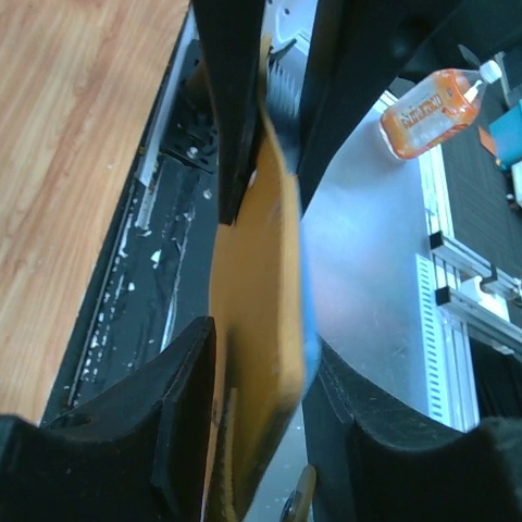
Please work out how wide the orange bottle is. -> 10.2 cm.
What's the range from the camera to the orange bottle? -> 76.5 cm.
